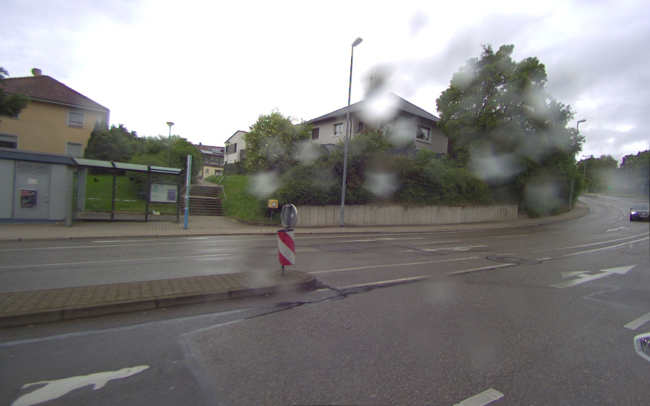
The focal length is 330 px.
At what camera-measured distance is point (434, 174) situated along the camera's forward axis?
22.7 metres

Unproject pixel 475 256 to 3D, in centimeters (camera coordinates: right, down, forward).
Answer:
(430, 141, 966)

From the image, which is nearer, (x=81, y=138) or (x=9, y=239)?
(x=9, y=239)

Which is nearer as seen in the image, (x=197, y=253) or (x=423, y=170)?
(x=197, y=253)

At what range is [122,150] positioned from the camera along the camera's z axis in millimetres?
29259

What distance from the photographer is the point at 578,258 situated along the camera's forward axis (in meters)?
9.38

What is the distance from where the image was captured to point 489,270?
7.49 m

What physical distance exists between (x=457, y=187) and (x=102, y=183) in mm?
25347

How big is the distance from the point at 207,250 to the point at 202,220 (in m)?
9.00

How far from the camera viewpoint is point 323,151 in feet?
71.5

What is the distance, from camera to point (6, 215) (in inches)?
593

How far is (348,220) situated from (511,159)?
15.8 metres

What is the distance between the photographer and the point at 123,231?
1344 cm

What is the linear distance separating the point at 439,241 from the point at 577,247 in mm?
4702

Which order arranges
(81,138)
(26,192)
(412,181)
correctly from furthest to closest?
1. (81,138)
2. (412,181)
3. (26,192)

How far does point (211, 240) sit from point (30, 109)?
30735mm

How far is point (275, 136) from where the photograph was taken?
20.9 metres

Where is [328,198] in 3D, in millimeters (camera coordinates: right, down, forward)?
(44, -376, 19596)

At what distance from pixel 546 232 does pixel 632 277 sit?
36.9 feet

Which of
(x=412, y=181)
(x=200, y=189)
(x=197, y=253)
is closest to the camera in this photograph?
(x=197, y=253)

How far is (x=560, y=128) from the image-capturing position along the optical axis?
26.8 meters

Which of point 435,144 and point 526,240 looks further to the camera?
point 435,144

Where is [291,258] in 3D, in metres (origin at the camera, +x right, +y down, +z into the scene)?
(-0.66, 0.94, 6.06)
